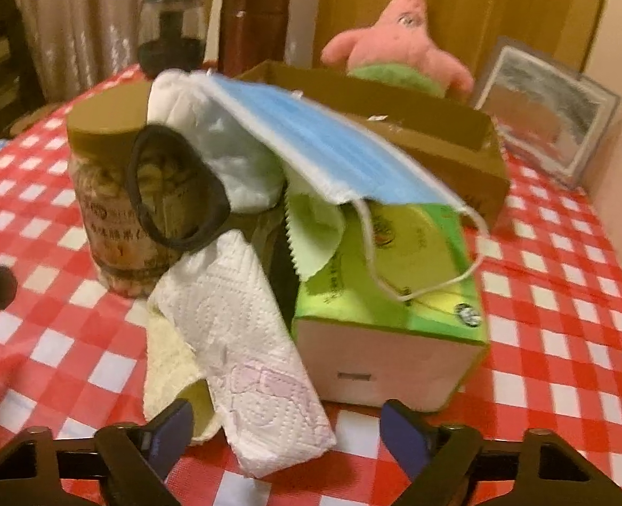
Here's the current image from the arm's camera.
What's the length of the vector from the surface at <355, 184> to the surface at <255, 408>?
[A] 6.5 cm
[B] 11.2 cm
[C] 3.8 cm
B
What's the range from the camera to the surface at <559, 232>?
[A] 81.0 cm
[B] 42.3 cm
B
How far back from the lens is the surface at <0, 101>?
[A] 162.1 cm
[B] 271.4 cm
A
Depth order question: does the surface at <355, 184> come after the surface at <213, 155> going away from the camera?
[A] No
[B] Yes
A
